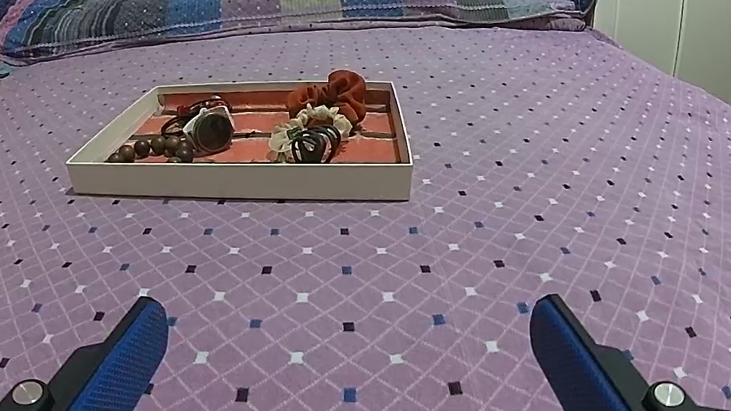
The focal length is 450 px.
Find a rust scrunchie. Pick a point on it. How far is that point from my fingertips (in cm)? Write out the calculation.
Where the fingertips would meet: pixel (346, 299), depth: about 12.9 cm
Rust scrunchie: pixel (346, 90), depth: about 49.0 cm
Forward = object depth - fingertip depth = 49.0 - 12.9 = 36.1 cm
Right of the fingertips: about 0.3 cm
Down from the fingertips: about -13.3 cm
Distance = sqrt(forward^2 + right^2 + down^2) = sqrt(36.1^2 + 0.3^2 + (-13.3)^2) = 38.5 cm
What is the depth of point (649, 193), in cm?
35.9
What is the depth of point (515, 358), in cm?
21.3
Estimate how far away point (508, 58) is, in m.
0.836
